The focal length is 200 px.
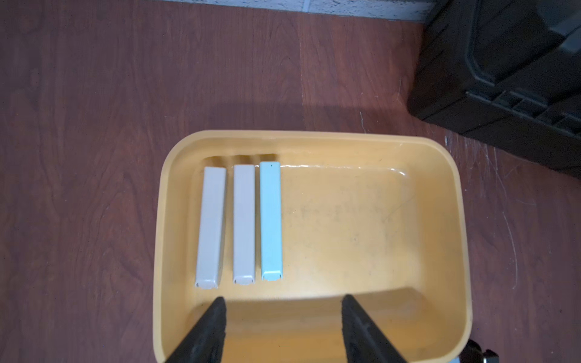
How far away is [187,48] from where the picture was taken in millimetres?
310

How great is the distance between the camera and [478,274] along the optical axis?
1.045 ft

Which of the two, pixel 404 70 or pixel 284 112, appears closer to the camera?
pixel 284 112

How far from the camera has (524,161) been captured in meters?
0.346

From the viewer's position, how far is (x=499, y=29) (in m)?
0.226

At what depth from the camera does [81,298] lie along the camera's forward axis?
261 millimetres

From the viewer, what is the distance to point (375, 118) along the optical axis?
1.066 feet

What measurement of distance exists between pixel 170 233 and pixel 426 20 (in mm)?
499

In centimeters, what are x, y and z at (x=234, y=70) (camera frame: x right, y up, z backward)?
(-8.0, 16.2, -31.2)

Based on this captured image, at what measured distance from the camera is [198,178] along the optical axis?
0.918ft

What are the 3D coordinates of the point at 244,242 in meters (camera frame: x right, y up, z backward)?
(-0.053, -0.068, -0.253)

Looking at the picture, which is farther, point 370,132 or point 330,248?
point 370,132

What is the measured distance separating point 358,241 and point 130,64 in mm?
416

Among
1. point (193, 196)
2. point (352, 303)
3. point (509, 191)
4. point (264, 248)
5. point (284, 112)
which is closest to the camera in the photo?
point (352, 303)

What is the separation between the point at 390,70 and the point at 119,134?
0.426 m

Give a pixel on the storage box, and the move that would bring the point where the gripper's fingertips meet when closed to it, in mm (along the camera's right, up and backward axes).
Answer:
(453, 220), offset (210, 7, -162)

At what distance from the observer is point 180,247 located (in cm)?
24.2

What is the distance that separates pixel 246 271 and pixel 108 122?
10.84 inches
